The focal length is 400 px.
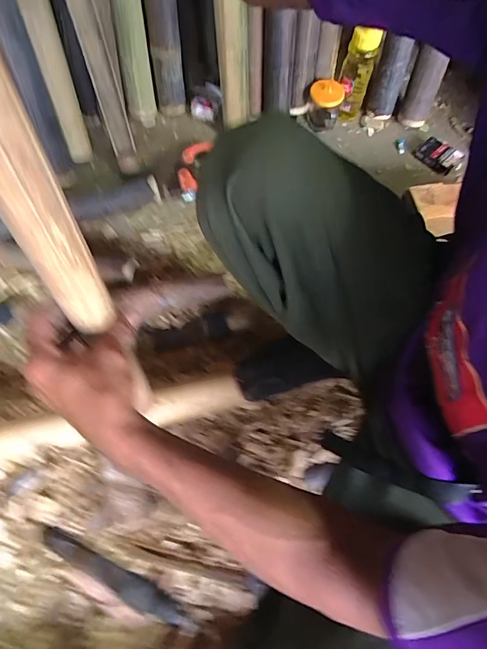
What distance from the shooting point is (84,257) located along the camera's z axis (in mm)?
309

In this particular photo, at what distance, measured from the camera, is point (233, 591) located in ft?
2.00

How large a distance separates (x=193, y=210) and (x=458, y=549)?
2.519 ft

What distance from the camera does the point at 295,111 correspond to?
3.147 feet

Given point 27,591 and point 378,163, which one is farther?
point 378,163

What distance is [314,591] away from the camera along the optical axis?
0.979ft

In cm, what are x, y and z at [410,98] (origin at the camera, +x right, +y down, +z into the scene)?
(40.0, -54.0, 94.9)

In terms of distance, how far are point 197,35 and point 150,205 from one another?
0.42 metres

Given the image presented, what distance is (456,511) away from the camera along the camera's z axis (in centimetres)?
38.5

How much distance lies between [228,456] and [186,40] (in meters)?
0.92

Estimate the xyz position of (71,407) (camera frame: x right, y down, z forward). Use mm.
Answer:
(-144, 70, 333)

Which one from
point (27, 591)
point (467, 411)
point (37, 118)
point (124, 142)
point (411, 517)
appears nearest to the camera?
point (467, 411)

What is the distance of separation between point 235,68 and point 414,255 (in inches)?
25.34

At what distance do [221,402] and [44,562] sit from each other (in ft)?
1.21

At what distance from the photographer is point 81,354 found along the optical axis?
0.36 meters

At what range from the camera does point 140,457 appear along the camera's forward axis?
1.063 feet

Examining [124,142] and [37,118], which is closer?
[37,118]

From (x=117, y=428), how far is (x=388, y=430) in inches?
10.76

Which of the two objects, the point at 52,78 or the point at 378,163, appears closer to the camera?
the point at 52,78

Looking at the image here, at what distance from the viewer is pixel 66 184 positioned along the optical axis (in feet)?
2.98

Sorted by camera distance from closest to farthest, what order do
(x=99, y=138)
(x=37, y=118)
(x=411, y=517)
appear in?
(x=411, y=517) < (x=37, y=118) < (x=99, y=138)

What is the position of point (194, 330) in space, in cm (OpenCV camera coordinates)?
(-9.4, 1.1, 75.7)

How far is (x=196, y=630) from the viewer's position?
576 millimetres
